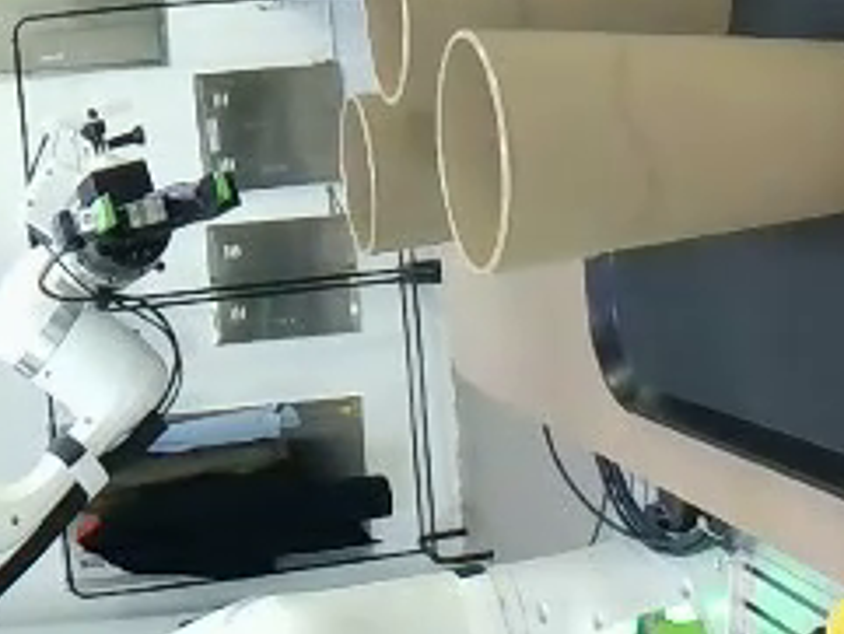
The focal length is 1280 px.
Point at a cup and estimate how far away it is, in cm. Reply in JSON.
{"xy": [583, 141], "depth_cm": 40.3}
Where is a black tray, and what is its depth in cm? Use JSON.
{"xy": [779, 348], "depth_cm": 53.6}
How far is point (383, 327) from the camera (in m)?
4.390
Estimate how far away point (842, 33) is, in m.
0.454
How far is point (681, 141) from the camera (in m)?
0.411
